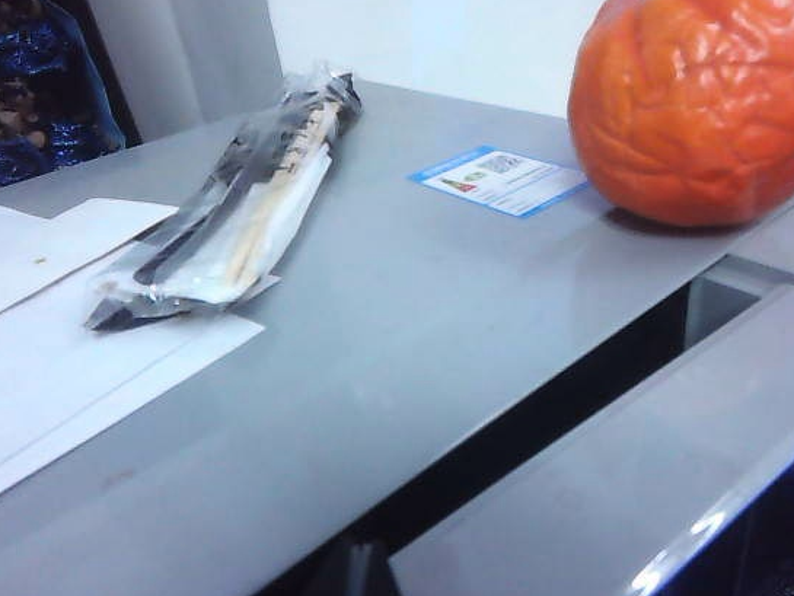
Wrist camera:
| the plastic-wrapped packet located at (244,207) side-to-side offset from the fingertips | 56mm left |
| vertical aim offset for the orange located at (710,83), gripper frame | 45mm up |
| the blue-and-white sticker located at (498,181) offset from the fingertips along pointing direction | 177mm |
